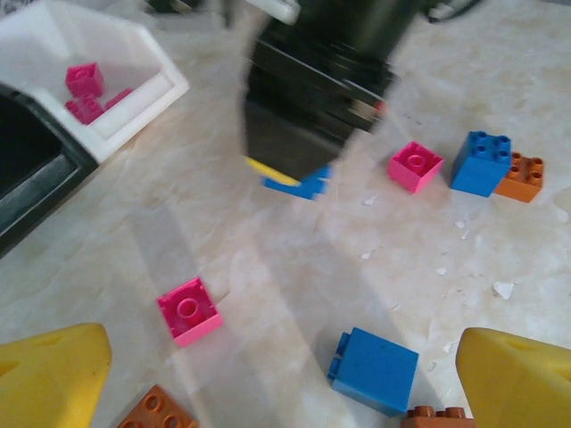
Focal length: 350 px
Prompt: In a left-right flipped copy of this picture, which side would the pink lego @ (188, 309) be on relative to the blue lego @ (375, 370), right or left?
Response: right

Prompt: With x increasing to the right across the image, is the x-coordinate of the blue lego @ (375, 370) greater than that of the pink lego @ (188, 309)?
Response: yes

